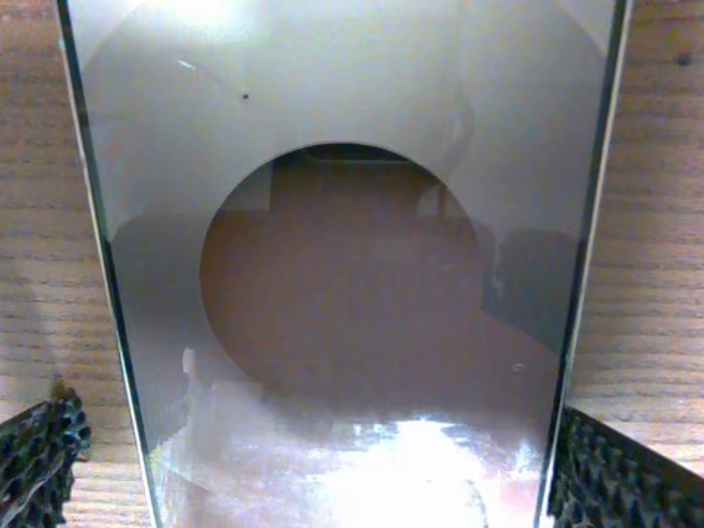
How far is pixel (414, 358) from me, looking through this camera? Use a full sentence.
The picture puts pixel (414, 358) at a depth of 8.4 centimetres.
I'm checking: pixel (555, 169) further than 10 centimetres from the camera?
No.
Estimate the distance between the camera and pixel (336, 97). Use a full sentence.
The distance from the camera to pixel (336, 97) comes out to 6.8 centimetres.
